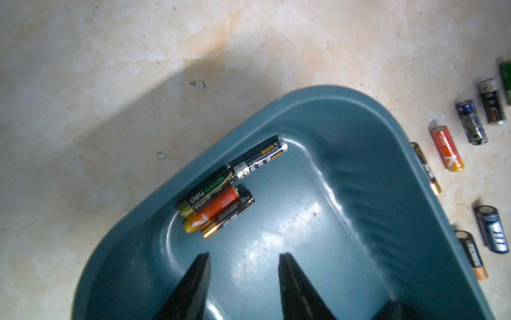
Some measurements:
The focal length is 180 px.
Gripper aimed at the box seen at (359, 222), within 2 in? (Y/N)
N.
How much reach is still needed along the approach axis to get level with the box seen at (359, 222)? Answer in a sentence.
In the pointing direction, the distance still to close between the jaws and the box seen at (359, 222) is 0.052 m.
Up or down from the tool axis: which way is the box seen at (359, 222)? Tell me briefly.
You'd move down.
